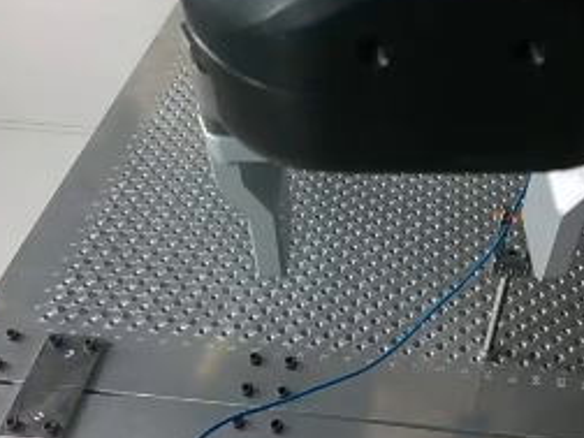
Point column 165, row 147 closer than point column 84, row 133?
yes
Which is the far one, point column 427, row 436 or point column 165, row 168?
point column 165, row 168
How far is point column 269, row 325 from where the picture was taken?
630 mm
Estimate how far from the lens point column 320, row 369 is.
592 mm
Estimate how far from the lens point column 63, row 406 is.
575 mm
